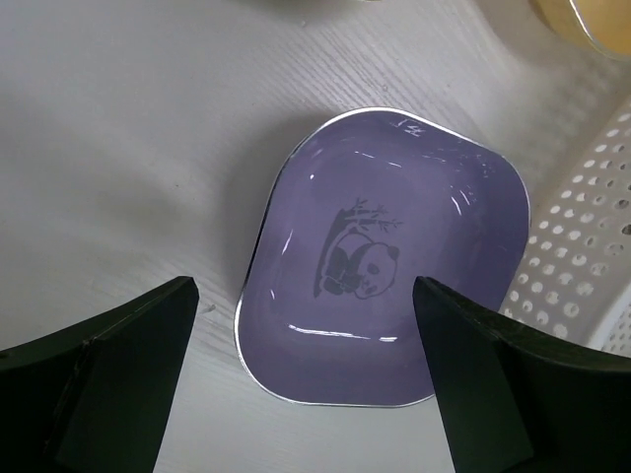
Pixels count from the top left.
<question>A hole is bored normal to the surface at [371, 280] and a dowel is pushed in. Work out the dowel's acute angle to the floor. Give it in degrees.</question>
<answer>89</answer>
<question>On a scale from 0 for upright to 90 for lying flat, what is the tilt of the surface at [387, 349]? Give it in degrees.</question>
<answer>52</answer>
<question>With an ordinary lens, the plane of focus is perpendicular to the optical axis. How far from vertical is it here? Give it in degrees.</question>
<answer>65</answer>
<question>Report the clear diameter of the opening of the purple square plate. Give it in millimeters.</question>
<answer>146</answer>
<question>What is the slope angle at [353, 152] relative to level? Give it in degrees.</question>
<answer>34</answer>
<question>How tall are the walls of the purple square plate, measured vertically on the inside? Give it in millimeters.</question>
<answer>30</answer>
